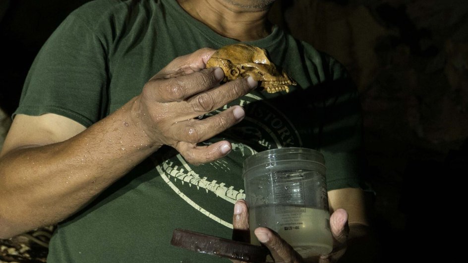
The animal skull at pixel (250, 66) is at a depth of 103.7 centimeters.
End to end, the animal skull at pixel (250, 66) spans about 11.5 centimeters.
